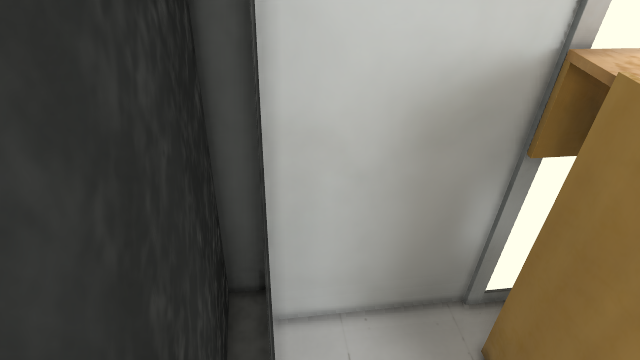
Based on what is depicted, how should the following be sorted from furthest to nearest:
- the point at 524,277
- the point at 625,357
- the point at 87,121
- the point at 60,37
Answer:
the point at 524,277 → the point at 625,357 → the point at 87,121 → the point at 60,37

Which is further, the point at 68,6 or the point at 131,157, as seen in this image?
the point at 131,157

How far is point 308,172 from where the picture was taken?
0.82 meters

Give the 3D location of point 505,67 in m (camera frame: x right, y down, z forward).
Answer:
(0.329, -0.199, 0.745)

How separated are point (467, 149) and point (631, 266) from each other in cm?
34.0

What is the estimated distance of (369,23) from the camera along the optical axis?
2.171 ft

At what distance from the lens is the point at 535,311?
823mm

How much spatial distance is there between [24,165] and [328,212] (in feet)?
2.39

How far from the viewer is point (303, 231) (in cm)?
91.5

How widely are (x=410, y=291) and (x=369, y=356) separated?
0.20 meters

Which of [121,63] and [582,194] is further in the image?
[582,194]

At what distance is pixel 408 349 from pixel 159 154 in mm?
847

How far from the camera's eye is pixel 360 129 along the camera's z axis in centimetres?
77.8

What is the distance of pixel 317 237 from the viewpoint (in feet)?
3.06

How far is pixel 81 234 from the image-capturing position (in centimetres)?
23.4

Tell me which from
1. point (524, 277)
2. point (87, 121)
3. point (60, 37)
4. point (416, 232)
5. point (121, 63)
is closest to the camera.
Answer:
point (60, 37)

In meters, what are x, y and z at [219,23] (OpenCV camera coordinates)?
(-0.173, -0.270, 0.724)

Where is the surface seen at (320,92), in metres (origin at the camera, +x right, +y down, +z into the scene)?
(0.001, -0.150, 0.721)

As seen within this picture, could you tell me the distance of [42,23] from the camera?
20.4 cm

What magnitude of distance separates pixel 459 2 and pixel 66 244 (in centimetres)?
64.9

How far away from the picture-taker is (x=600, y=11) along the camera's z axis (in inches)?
27.17

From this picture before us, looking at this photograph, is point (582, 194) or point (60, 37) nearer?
point (60, 37)

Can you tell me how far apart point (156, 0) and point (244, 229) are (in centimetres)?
64.5
